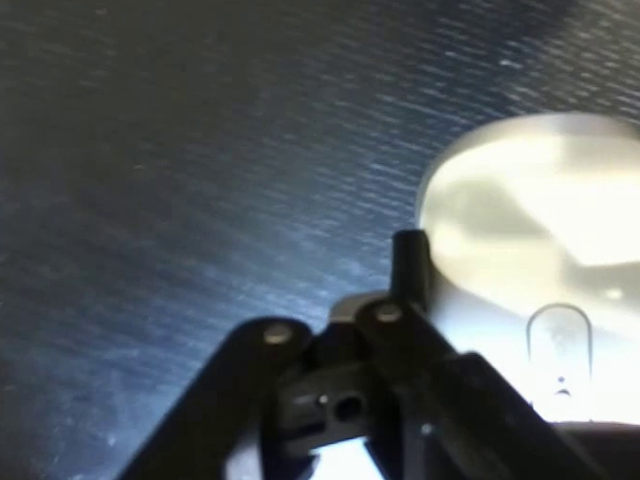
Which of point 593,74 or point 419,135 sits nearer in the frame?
point 593,74

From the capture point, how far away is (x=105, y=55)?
0.25 meters

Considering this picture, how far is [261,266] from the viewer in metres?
0.29

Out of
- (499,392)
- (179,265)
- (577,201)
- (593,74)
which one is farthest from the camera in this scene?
(179,265)

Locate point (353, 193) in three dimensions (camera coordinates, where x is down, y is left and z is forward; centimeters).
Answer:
(-1.8, -1.3, 26.3)

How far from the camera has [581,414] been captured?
5.76 inches

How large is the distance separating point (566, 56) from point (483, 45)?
28 mm

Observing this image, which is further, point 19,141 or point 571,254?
point 19,141

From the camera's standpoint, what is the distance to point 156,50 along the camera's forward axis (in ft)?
0.80

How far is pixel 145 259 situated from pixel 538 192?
18.7cm

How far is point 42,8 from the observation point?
0.795 ft

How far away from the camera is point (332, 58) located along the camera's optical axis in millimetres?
235

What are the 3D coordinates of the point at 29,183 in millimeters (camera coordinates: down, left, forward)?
(-22, 107, 281)

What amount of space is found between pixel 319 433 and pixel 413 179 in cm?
15.1

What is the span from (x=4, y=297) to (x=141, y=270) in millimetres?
61

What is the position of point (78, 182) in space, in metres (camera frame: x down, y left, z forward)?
(-0.022, 0.089, 0.278)

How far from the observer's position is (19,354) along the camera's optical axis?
0.33 m

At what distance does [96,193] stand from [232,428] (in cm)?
20.1

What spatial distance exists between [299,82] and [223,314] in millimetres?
111

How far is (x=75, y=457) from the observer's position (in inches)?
14.43

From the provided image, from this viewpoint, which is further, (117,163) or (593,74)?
(117,163)

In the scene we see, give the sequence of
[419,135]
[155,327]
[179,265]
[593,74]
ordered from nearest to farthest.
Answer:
[593,74] < [419,135] < [179,265] < [155,327]

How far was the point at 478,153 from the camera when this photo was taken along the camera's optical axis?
152 mm
